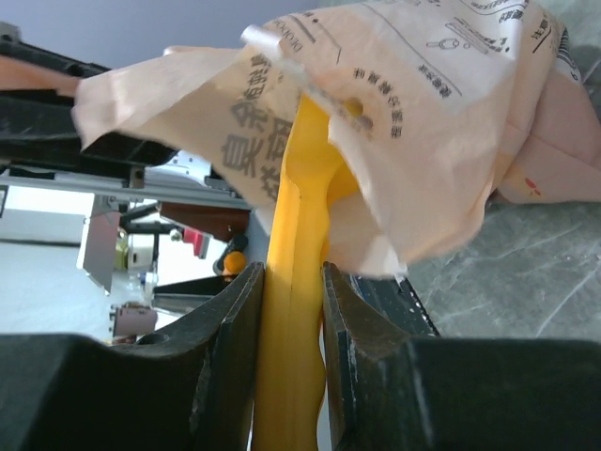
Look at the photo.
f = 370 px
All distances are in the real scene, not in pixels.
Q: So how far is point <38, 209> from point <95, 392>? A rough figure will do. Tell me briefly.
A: Somewhere around 384 centimetres.
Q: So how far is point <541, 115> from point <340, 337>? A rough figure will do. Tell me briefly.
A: Somewhere around 18 centimetres.
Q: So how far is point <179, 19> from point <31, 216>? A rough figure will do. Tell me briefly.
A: Somewhere around 332 centimetres.
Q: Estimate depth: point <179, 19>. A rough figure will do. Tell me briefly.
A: Depth: 61 centimetres.
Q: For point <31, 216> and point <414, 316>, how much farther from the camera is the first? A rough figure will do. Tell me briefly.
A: 280 centimetres.
